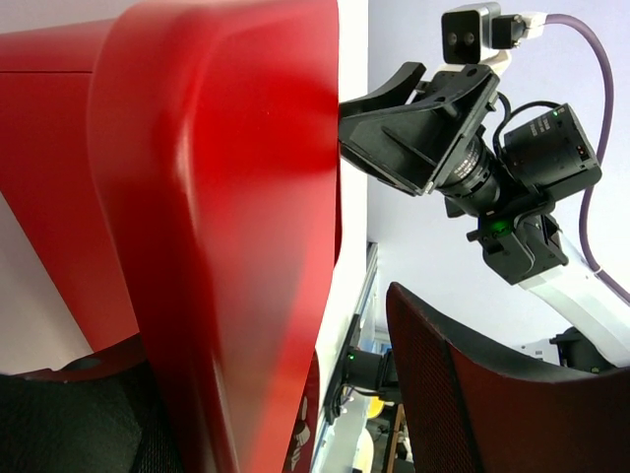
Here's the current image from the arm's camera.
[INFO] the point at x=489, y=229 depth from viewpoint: 363 mm
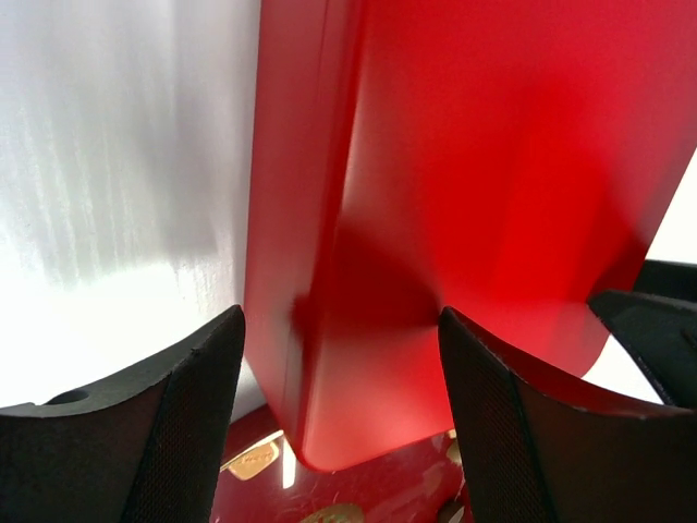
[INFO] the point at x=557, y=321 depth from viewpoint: 191 mm
